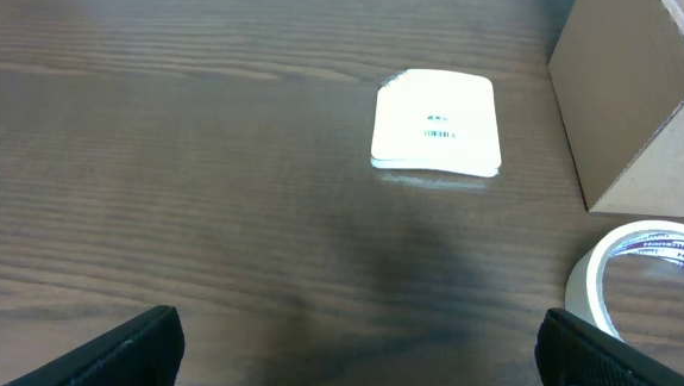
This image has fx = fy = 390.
[request] please estimate depth for the spot at 273,93
Give it in cm. Roughly is fine.
[reply] Somewhere near 29 centimeters.
[request] I need to know: is the spot at 390,92 nearer the camera than the spot at 85,322 is? (yes/no)
[reply] No.
[request] Tell me the distance from the viewpoint to the spot at 170,58. Give it in cm. Roughly is fine.
[reply] Roughly 32 centimeters.
[request] How far away from the viewer does the spot at 608,166 sit (cm)? Roughly is fine.
[reply] Close to 20 centimeters.
[request] What's the camera depth reading for the spot at 446,170 (cm)? Roughly is fine.
[reply] That's 24 centimeters.
[request] how far between the spot at 170,58 and the spot at 446,170
Give it in cm. Roughly is fine.
[reply] Around 24 centimeters.
[request] Quick one: depth of the spot at 143,126 (cm)? Roughly is fine.
[reply] 28 centimeters.
